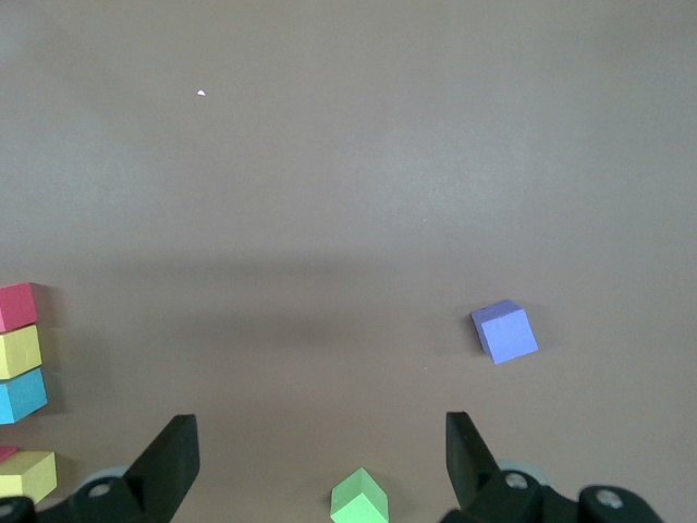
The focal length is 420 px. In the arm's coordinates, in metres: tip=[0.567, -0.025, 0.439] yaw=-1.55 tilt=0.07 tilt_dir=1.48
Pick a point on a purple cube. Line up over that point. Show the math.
Purple cube: pixel (502, 324)
Going straight down, the gripper lands at: (363, 271)
Error right in the picture ≈ 0.180 m
Error up in the picture ≈ -0.060 m
Picture right, in the arm's axes = (cos(yaw), sin(yaw)) = (cos(-1.55), sin(-1.55)) = (0.021, -1.000)
Picture up, in the arm's axes = (-sin(yaw), cos(yaw)) = (1.000, 0.021)
Move = error right × picture right + error up × picture up = 0.180 × (0.021, -1.000) + (-0.060) × (1.000, 0.021) = (-0.056, -0.181) m
Goal = tip + move = (0.567, -0.025) + (-0.056, -0.181) = (0.511, -0.206) m
Distance to move = √((-0.056)² + (-0.181)²) = 0.189 m
Lined up before the move (within 0.02 m)? 0.189 ≥ 0.02, so no
